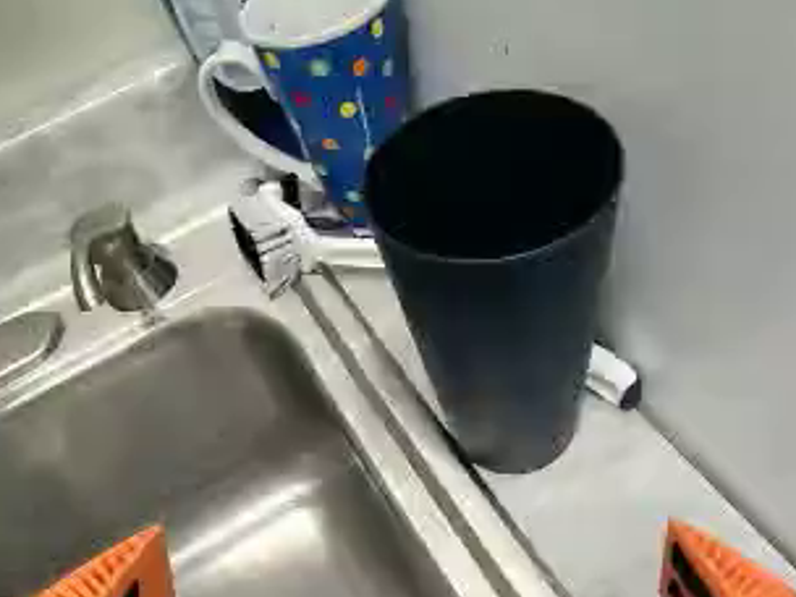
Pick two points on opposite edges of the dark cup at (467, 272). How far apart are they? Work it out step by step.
Physical size ≈ 7.4 cm
Edge pixels: (385, 259), (597, 293)
Size in the image = √((597 - 385)² + (293 - 259)²) = 215 px
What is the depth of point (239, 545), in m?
0.554
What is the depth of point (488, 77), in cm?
31.3
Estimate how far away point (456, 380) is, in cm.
25.5
